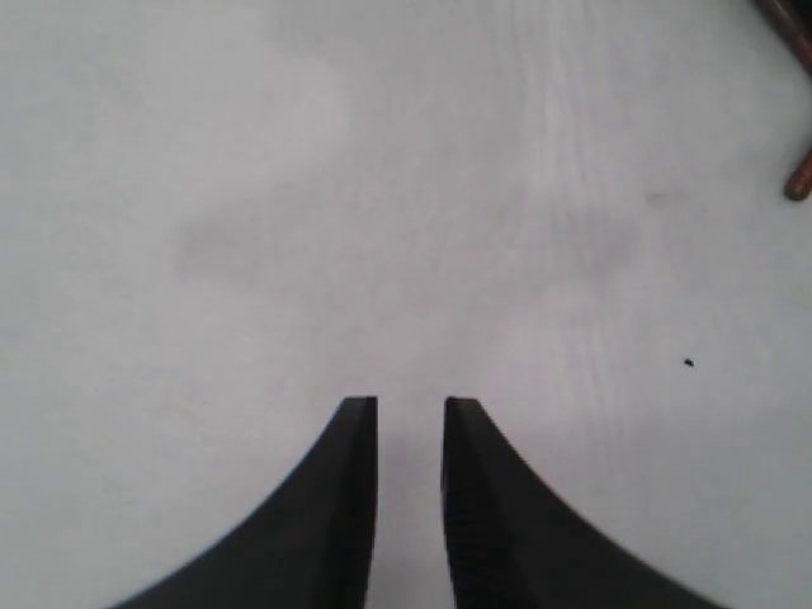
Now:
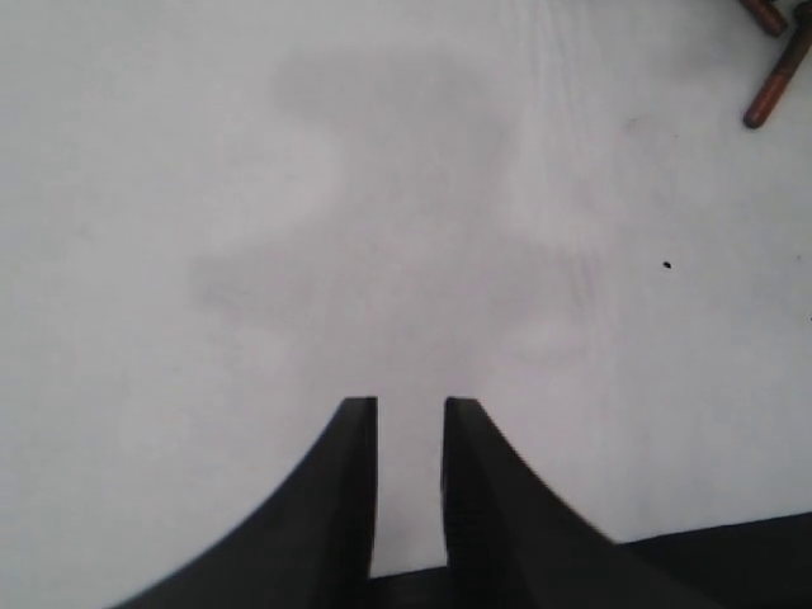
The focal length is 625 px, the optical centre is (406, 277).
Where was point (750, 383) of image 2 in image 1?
[793, 498]
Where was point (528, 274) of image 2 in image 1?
[538, 371]
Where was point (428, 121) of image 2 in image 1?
[422, 183]
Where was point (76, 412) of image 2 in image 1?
[9, 550]
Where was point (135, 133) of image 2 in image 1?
[70, 208]
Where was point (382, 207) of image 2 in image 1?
[366, 292]
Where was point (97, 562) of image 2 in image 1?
out of view
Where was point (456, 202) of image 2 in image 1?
[454, 283]
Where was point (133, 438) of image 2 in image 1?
[75, 580]
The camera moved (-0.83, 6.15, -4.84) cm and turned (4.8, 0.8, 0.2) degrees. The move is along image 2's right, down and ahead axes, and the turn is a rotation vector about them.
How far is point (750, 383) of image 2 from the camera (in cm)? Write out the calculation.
In image 1: (793, 498)
Lens distortion: small
With the camera's turn undone = (793, 498) rotated by (-4.8, -0.8, -0.2) degrees = (795, 555)
Parallax in y = 555 - 383 = 172 px
Pixels from centre = 555 - 277 = 278 px
Depth = (focal length * move down - pixels from centre * move ahead) / parallax = (625 * 6.15 - 278 * (-4.84)) / 172 = (3843.75 - (-1345.52)) / 172 = 5189.27 / 172 = 30.2 cm
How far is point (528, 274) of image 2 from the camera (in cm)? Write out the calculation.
In image 1: (538, 371)
Lens distortion: small
With the camera's turn undone = (538, 371) rotated by (-4.8, -0.8, -0.2) degrees = (531, 425)
Parallax in y = 425 - 274 = 151 px
Pixels from centre = 425 - 277 = 148 px
Depth = (focal length * move down - pixels from centre * move ahead) / parallax = (625 * 6.15 - 148 * (-4.84)) / 151 = (3843.75 - (-716.32)) / 151 = 4560.07 / 151 = 30.2 cm
